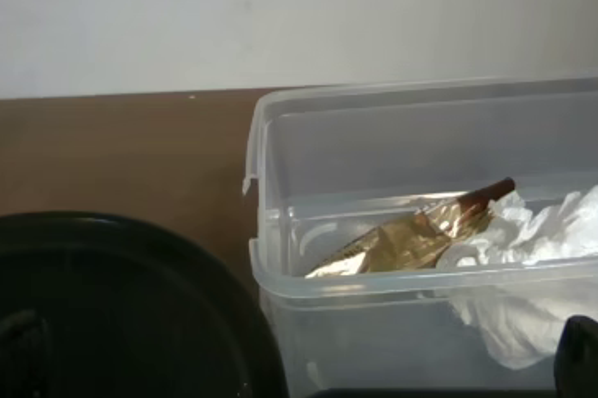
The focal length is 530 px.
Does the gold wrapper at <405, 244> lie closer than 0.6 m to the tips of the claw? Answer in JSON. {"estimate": true}
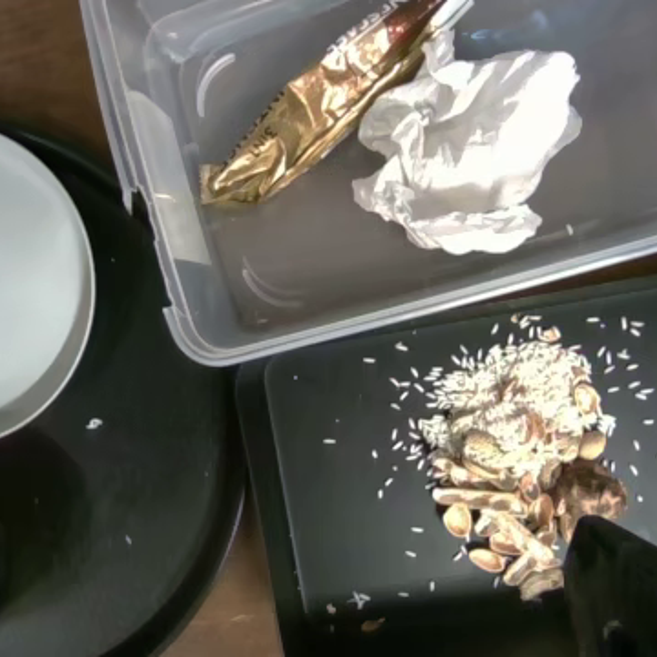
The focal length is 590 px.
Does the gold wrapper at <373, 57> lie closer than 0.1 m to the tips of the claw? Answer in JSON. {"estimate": false}
